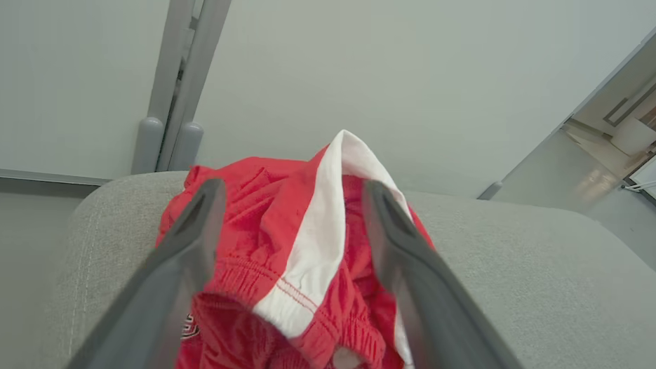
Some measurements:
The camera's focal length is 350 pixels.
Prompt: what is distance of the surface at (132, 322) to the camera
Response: The camera is 6.0 centimetres from the surface at (132, 322).

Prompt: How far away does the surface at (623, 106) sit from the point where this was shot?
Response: The camera is 355.0 centimetres from the surface at (623, 106).

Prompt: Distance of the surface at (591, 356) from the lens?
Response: Approximately 40.5 centimetres.

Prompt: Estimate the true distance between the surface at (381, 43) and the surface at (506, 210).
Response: About 36.5 centimetres apart.

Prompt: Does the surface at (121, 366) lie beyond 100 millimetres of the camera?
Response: no

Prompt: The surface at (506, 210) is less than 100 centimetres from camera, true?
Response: yes

